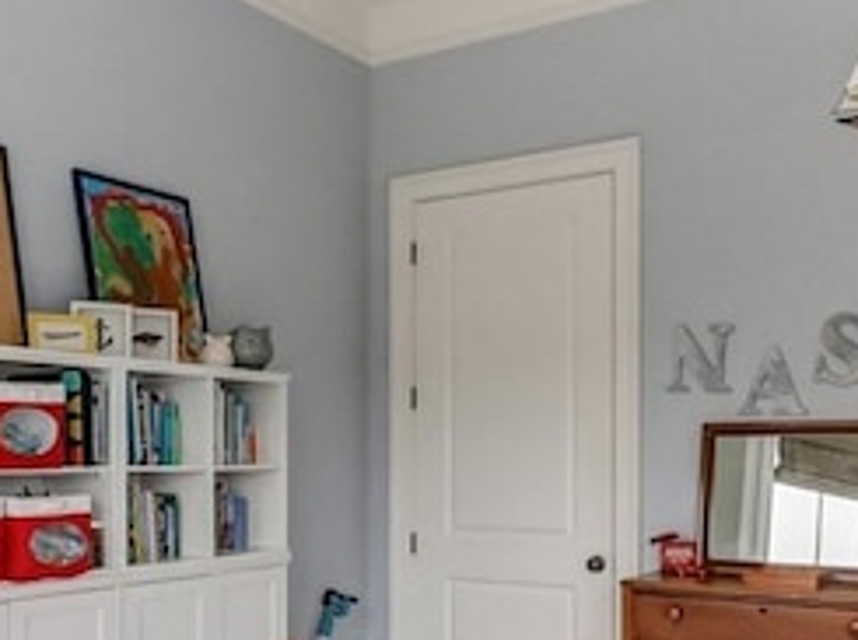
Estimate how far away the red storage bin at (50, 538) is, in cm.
254.3
